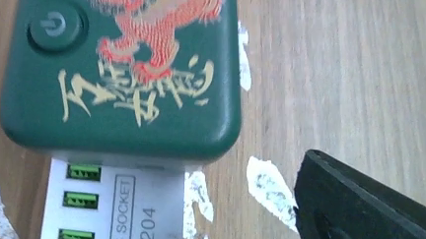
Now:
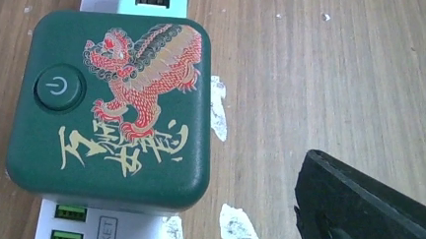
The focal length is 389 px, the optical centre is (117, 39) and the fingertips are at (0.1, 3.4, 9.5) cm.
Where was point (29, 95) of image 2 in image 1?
[21, 38]
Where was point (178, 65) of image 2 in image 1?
out of view
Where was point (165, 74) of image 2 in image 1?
[182, 3]
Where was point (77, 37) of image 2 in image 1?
out of view
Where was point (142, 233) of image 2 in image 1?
[163, 191]
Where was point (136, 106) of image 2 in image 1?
[148, 43]
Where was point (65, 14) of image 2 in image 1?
out of view
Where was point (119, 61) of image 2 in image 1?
out of view
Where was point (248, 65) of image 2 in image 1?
[271, 7]
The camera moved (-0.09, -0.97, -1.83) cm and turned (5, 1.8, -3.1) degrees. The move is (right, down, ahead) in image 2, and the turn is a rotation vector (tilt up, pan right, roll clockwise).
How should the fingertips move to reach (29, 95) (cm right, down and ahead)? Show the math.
In image 1: (21, 38)
Lens distortion: small
Corrected for the turn = (21, 38) rotated by (-5, -1.8, 3.1) degrees = (7, 67)
Parallax in y = 67 - 95 = -28 px
Pixels from centre = 67 - 39 = 28 px
Depth = (focal length · move down - pixels from centre · move ahead) / parallax = (389 · (-0.97) - 28 · (-1.83)) / (-28) = (-377.33 - (-51.24)) / (-28) = -326.09 / (-28) = 11.6 cm
Right of the camera = (x - centre x) · depth / focal length = (29 - 117) · 11.6 / 389 = -2.6 cm
Down from the camera = (y - centre y) · depth / focal length = (95 - 39) · 11.6 / 389 = 1.7 cm
From the fingertips = (right, down, depth) - fingertips = (-2.6, 1.7, 11.6) - (0.1, 3.4, 9.5) = (-2.7, -1.7, 2.1) cm
Between the fingers? no
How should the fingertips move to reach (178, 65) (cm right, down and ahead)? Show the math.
In image 1: out of view, so can't triangulate
Depth by eye ≈ 11.3 cm
Right of the camera = (x - centre x) · depth / focal length = (178 - 117) · 11.3 / 389 = 1.8 cm
Down from the camera = (y - centre y) · depth / focal length = (65 - 39) · 11.3 / 389 = 0.8 cm
From the fingertips = (right, down, depth) - fingertips = (1.8, 0.8, 11.3) - (0.1, 3.4, 9.5) = (1.7, -2.6, 1.8) cm
Between the fingers? no
